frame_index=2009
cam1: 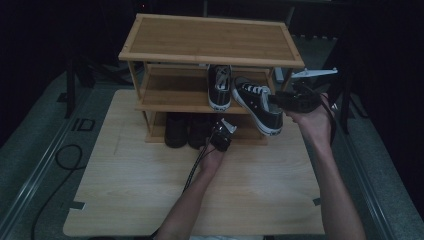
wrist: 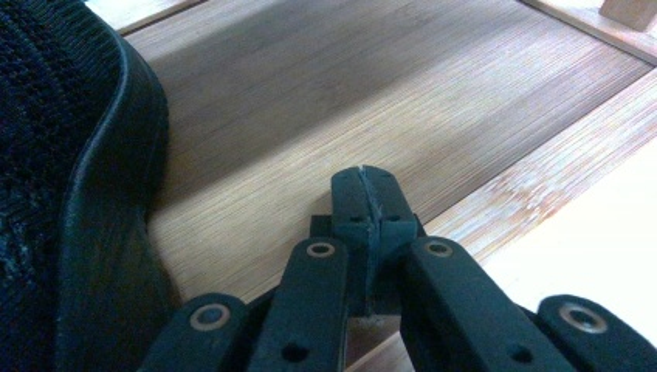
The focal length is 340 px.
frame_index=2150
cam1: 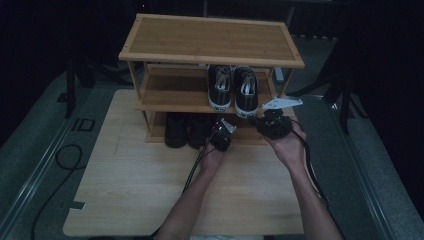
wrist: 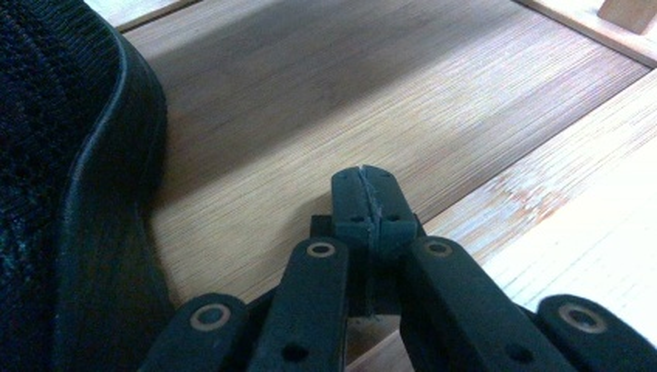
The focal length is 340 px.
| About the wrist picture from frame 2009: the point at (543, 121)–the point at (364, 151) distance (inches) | 2.7 |
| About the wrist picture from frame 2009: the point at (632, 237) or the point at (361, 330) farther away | point at (632, 237) |
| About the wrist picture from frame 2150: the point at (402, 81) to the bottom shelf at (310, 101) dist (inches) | 1.6 |
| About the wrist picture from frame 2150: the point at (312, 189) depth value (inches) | 4.8 |
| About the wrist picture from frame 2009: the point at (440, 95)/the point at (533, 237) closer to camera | point at (533, 237) |
